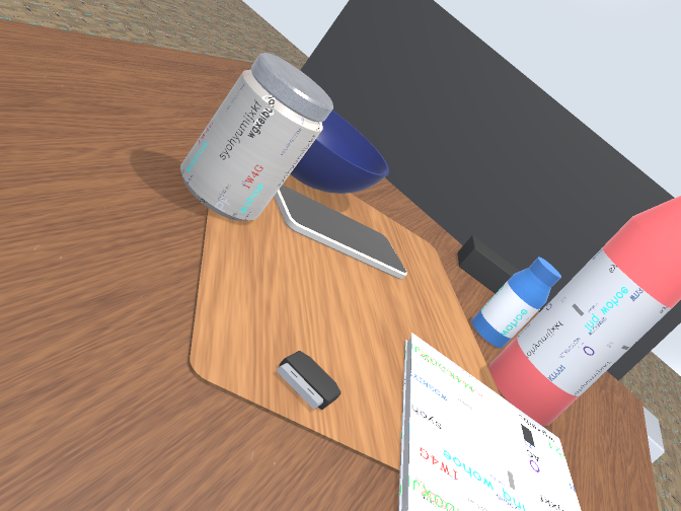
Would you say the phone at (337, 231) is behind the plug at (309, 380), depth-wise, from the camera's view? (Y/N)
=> Y
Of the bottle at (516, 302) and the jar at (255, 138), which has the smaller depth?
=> jar
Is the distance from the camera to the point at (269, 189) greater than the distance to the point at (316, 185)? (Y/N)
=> N
